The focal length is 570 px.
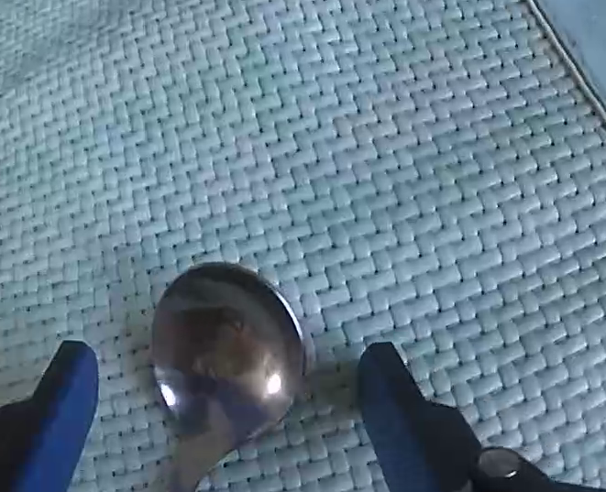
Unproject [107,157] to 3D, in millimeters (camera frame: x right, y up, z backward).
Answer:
(-55, 25, -151)

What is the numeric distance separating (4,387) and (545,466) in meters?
0.135

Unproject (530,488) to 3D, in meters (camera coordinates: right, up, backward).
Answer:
(0.035, -0.036, -0.074)

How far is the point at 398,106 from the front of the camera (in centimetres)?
14.9

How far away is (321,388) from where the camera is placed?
0.126 meters

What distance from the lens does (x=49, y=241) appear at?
14.4 cm

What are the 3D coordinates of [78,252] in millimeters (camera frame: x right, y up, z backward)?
(-59, -2, -142)

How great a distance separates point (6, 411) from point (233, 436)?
50 millimetres

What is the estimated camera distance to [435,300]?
0.429 feet

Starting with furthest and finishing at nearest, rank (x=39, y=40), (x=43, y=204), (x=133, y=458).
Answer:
(x=39, y=40) → (x=43, y=204) → (x=133, y=458)

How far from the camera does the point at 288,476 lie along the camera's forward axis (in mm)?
119

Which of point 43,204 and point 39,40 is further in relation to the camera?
point 39,40

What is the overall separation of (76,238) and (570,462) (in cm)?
13.8

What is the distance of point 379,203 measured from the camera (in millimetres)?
140

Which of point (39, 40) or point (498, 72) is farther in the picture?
point (39, 40)

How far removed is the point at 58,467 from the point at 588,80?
165mm

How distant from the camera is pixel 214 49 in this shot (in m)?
0.160

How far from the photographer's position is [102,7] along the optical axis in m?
0.174

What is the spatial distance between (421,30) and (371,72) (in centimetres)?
2.2

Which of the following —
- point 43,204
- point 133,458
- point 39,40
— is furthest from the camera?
point 39,40

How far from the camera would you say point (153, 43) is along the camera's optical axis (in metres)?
0.164

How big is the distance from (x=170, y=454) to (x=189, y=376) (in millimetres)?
23

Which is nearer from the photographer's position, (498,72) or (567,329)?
(567,329)
